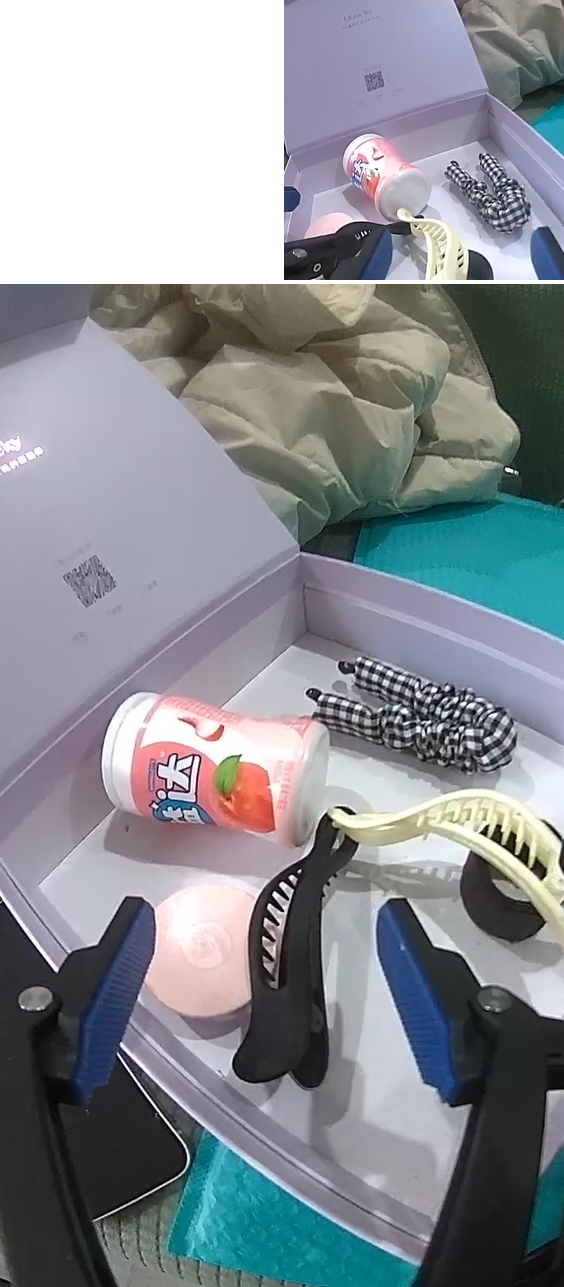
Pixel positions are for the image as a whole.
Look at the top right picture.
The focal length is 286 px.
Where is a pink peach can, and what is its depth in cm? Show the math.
Location: (382, 177)
Edge pixels: (368, 197), (402, 159)
Size in pixels = sqrt((402 - 368)^2 + (197 - 159)^2) = 51 px
Real size: about 4.2 cm
Depth = focal length * real size / size in pixels = 286 * 4.2 / 51 = 23.6 cm
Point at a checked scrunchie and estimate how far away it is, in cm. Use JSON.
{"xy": [508, 209], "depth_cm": 19.4}
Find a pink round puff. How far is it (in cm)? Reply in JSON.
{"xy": [329, 223], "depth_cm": 21.7}
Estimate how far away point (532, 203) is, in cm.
23.4
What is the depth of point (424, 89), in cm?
28.4
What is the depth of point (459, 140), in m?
0.313
